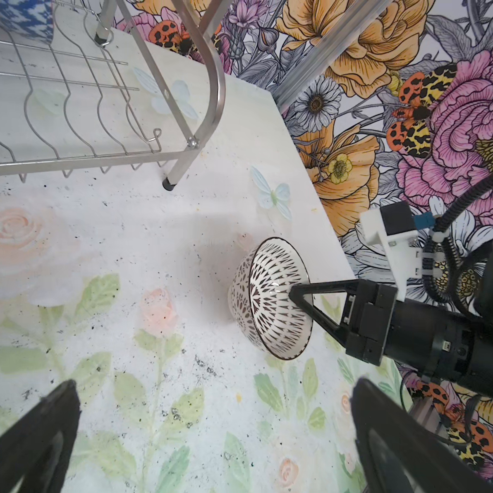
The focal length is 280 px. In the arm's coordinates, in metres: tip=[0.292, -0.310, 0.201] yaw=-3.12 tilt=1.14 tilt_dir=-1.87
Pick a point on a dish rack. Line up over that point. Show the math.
Dish rack: pixel (84, 57)
Spot straight below the gripper: (79, 419)
Offset right in the picture ≈ -0.094 m
Offset up in the picture ≈ 0.388 m
Picture right, in the arm's axes = (cos(yaw), sin(yaw)) = (cos(-3.12), sin(-3.12)) = (-1.000, -0.022)
Picture up, in the arm's axes = (-sin(yaw), cos(yaw)) = (0.022, -1.000)
Move = offset right * picture right + offset up * picture up = -0.094 * (-1.000, -0.022) + 0.388 * (0.022, -1.000) = (0.103, -0.386) m
Goal = tip + move = (0.292, -0.310) + (0.103, -0.386) = (0.395, -0.696) m
Length of the move = sqrt(0.103^2 + (-0.386)^2) = 0.400 m
Lined up to begin with (within 0.02 m)? 0.400 >= 0.02, so no
